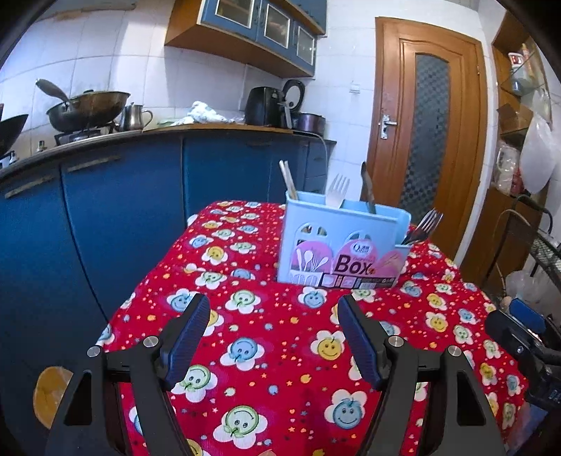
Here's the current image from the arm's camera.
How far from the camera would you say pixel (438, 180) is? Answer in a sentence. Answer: Pixel (438, 180) sits about 1182 mm away.
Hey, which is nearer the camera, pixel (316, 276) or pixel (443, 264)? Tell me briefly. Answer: Should be pixel (316, 276).
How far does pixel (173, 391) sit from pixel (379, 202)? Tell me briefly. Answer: Just about 1592 mm.
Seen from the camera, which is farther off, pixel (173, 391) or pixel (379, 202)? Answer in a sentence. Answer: Pixel (379, 202) is further.
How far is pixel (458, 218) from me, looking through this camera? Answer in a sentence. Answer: I'd say 1156 mm.
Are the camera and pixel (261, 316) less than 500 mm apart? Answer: Yes.
